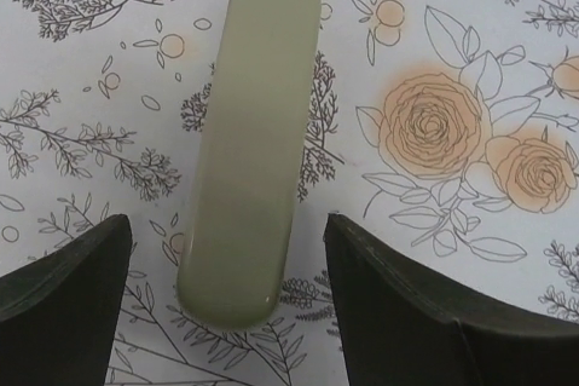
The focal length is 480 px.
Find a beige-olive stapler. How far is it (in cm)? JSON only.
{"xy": [249, 148], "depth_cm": 12.8}
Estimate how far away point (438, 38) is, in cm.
17.4
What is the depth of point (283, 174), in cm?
12.7
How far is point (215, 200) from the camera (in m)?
0.125
